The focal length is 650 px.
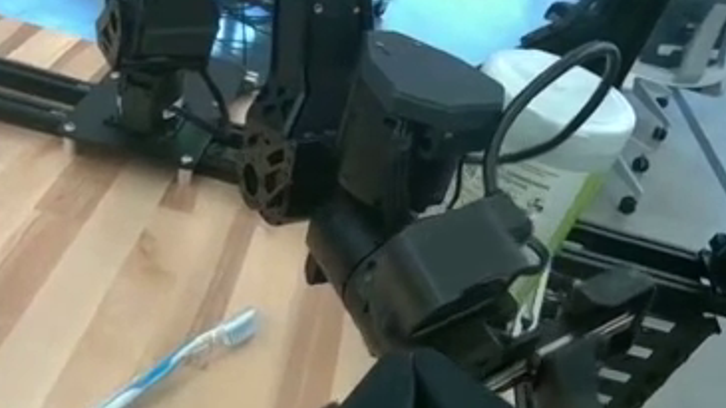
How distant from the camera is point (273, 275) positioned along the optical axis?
0.526 metres

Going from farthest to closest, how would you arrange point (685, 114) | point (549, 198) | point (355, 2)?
point (685, 114), point (549, 198), point (355, 2)

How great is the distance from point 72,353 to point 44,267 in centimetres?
8.4

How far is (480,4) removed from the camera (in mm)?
3501

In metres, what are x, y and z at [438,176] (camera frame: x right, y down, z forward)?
(0.034, -0.012, 0.297)

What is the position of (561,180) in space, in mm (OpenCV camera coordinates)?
(124, -14, 407)

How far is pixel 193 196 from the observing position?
1.896ft

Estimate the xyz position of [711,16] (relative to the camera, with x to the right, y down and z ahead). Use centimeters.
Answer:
(111.4, -59.6, 211.5)

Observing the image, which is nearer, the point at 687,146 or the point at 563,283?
the point at 563,283

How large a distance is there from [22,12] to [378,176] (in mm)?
2552

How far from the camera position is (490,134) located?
0.298m

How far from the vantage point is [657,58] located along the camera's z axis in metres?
2.148

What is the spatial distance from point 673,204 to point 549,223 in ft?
7.710

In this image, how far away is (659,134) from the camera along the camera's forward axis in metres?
2.940

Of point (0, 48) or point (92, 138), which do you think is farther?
point (0, 48)

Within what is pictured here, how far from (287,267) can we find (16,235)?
0.210m

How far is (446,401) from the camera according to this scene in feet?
0.268

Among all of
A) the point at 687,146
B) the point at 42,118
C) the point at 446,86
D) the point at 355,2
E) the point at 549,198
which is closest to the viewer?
the point at 446,86

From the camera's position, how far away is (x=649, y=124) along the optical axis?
300.7cm

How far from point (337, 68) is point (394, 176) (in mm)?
86

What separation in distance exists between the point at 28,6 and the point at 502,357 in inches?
105.47

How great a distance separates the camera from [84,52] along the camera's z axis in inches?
28.36
